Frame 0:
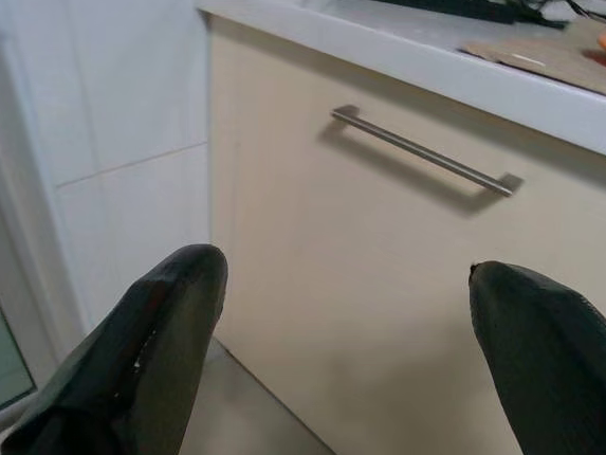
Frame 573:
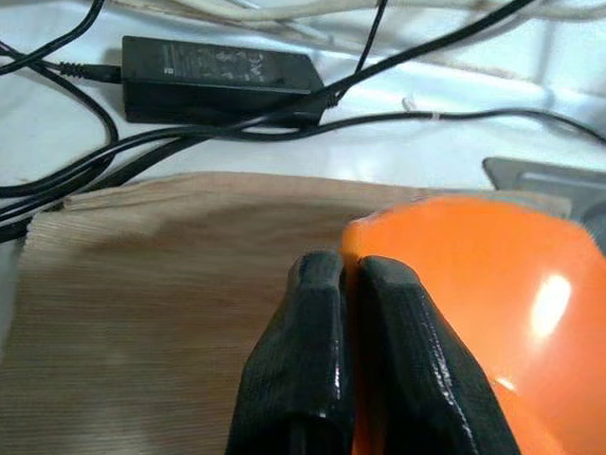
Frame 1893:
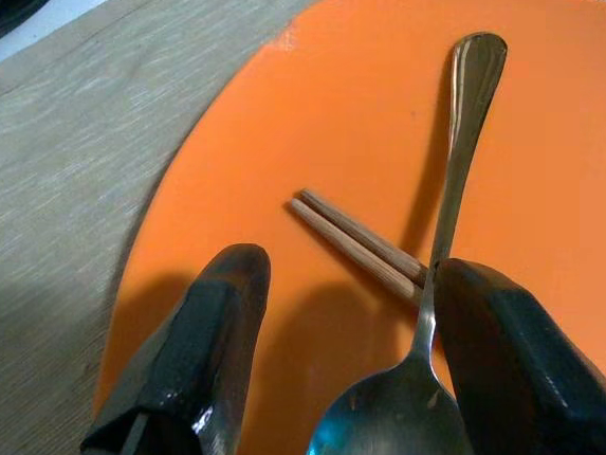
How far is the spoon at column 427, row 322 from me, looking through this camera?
0.115 m

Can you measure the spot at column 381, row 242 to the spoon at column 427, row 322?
0.027 m

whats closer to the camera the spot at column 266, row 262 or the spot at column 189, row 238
The spot at column 266, row 262

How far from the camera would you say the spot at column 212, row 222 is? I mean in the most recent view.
0.143 m

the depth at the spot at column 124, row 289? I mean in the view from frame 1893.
0.136 m

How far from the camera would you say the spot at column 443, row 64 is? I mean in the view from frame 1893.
0.158 m

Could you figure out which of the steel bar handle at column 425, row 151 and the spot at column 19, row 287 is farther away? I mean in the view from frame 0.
The spot at column 19, row 287

